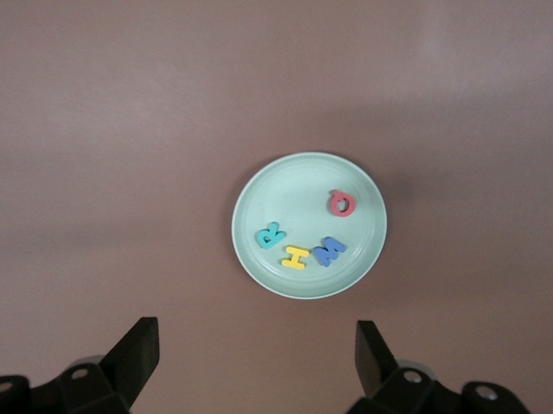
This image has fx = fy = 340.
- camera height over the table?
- 43.1 centimeters
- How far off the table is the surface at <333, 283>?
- 1.7 centimeters
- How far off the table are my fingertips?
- 29.1 centimeters
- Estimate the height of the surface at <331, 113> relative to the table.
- 0.0 centimeters
